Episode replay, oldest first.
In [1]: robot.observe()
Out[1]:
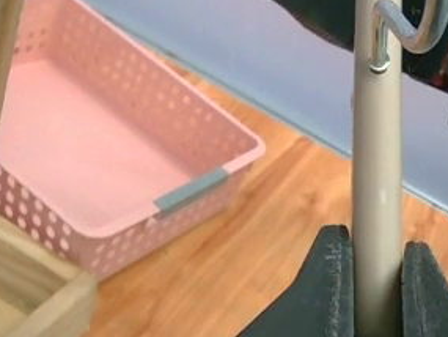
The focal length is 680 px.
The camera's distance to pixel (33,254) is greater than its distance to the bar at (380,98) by 39 centimetres.
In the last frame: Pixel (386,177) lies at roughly 13 centimetres from the camera.
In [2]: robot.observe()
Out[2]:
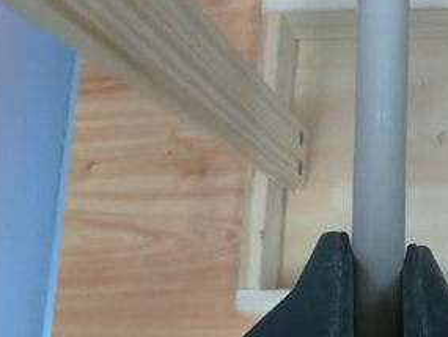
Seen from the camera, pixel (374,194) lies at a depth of 12 centimetres.
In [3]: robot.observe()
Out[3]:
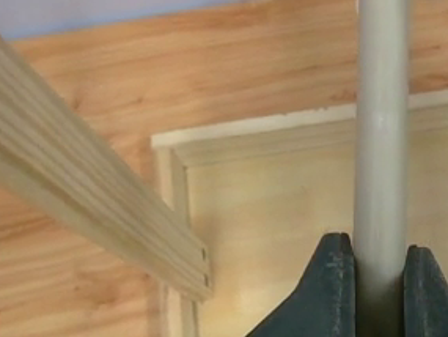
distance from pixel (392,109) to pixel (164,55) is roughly 60 centimetres
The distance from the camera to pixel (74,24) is 73 centimetres.
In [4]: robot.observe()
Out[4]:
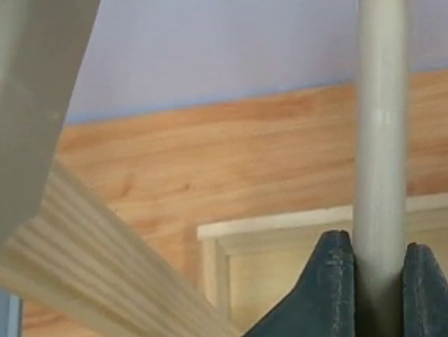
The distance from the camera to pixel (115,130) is 75 centimetres.
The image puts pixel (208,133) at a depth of 73 centimetres.
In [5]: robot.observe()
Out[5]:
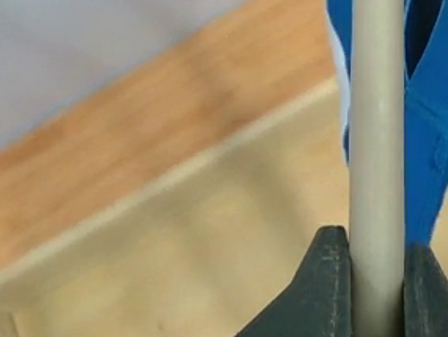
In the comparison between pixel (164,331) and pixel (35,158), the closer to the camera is pixel (164,331).
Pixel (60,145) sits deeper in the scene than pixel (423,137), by 56 centimetres.
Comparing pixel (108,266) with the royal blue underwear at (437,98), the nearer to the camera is the royal blue underwear at (437,98).
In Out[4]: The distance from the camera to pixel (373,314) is 11 centimetres.
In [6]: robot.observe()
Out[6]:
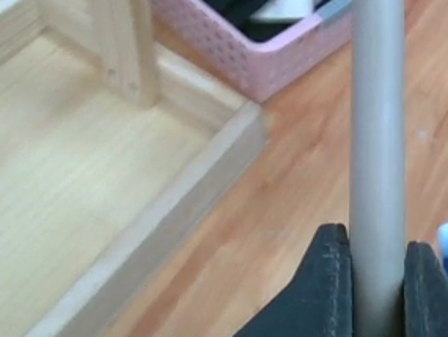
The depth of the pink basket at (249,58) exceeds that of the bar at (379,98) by 41 centimetres.
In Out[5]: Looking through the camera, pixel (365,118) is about 12 centimetres away.
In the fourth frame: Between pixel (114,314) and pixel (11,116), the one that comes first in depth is pixel (11,116).
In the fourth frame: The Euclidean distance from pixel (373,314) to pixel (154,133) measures 64 centimetres.
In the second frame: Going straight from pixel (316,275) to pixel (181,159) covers 46 centimetres.
